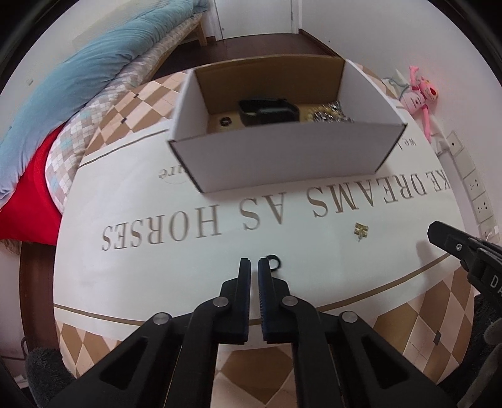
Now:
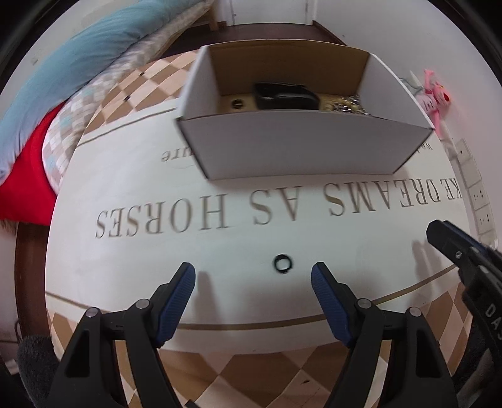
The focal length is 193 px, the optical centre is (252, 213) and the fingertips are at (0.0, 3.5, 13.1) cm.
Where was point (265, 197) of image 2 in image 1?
[253, 205]
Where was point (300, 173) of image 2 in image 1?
[284, 181]
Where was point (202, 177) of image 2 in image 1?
[196, 191]
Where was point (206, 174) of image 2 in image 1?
[199, 188]
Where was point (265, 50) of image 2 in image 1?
[246, 69]
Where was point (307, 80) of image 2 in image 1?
[289, 92]
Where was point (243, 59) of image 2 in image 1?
[227, 79]
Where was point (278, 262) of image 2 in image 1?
[267, 262]
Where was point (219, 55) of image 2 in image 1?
[205, 78]
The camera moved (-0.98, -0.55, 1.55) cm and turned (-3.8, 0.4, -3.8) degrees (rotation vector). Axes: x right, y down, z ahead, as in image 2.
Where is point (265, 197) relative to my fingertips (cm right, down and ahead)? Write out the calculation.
In image 1: (253, 205)
Lens distortion: small
Without the rotation = (253, 205) rotated by (3.8, -0.4, 3.8) degrees = (253, 192)
Parallax in x = 253 - 265 = -12 px
Pixels from centre = 253 - 252 = 1 px
Depth = (focal length * move right - pixels from centre * move ahead) / parallax = (193 * (-0.98) - 1 * 1.55) / (-12) = (-189.14 - 1.55) / (-12) = -190.69 / (-12) = 15.9 cm
Right of the camera = (x - centre x) * depth / focal length = (265 - 252) * 15.9 / 193 = 1.1 cm
Down from the camera = (y - centre y) * depth / focal length = (197 - 213) * 15.9 / 193 = -1.3 cm
From the fingertips = (right, down, depth) - fingertips = (1.1, -1.3, 15.9) - (0.0, 3.5, 13.1) = (1.1, -4.8, 2.8) cm
Between the fingers? no
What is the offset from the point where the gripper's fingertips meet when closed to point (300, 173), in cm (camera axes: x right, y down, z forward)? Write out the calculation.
In image 1: (284, 181)
Lens distortion: too large to triangulate
Depth ≈ 15.3 cm
Right of the camera ≈ 3.9 cm
Down from the camera ≈ -3.3 cm
From the fingertips = (right, down, depth) - fingertips = (3.9, -3.3, 15.3) - (0.0, 3.5, 13.1) = (3.9, -6.8, 2.2) cm
Between the fingers? no
